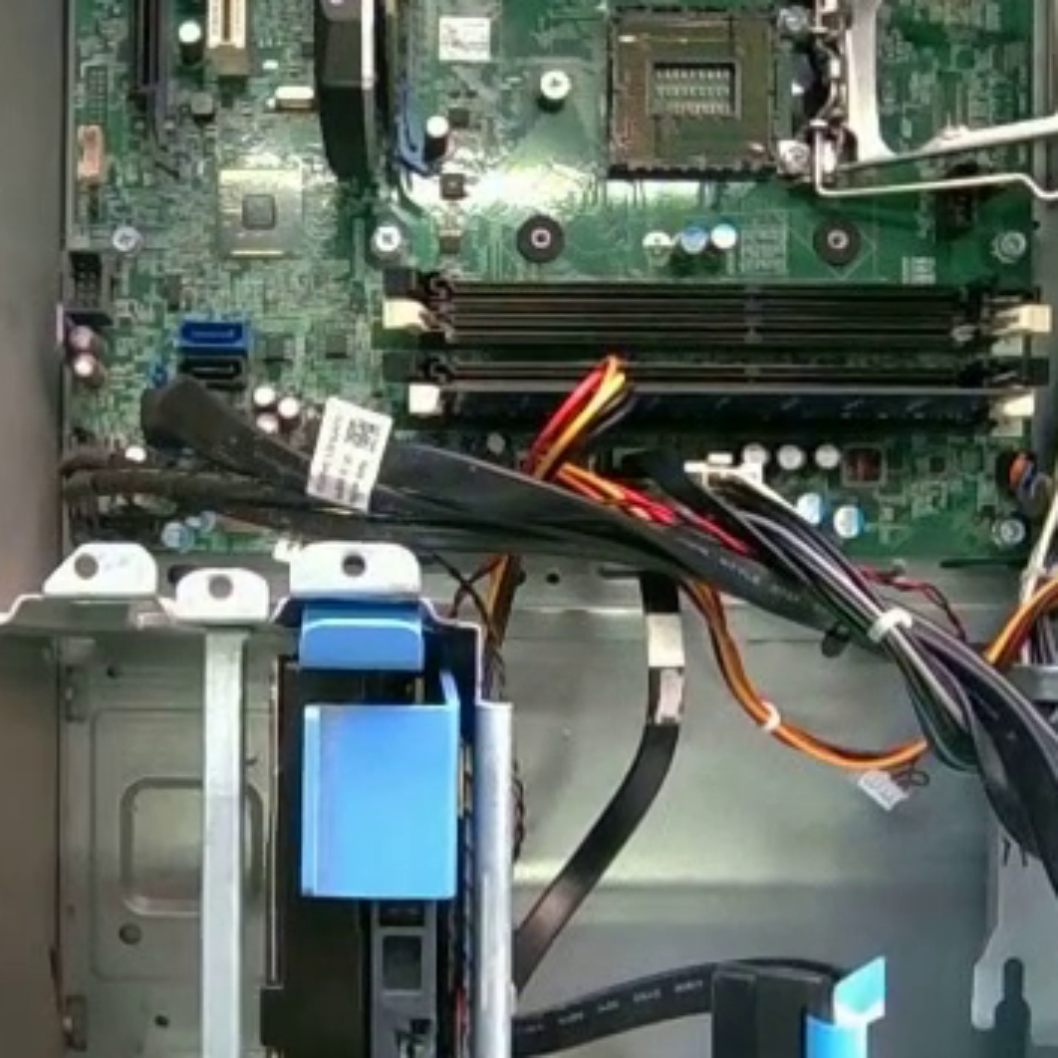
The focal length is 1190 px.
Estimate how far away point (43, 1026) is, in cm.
28.7
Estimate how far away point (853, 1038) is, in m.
0.171
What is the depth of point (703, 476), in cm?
27.5
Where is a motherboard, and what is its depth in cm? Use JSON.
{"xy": [410, 174], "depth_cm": 29.9}
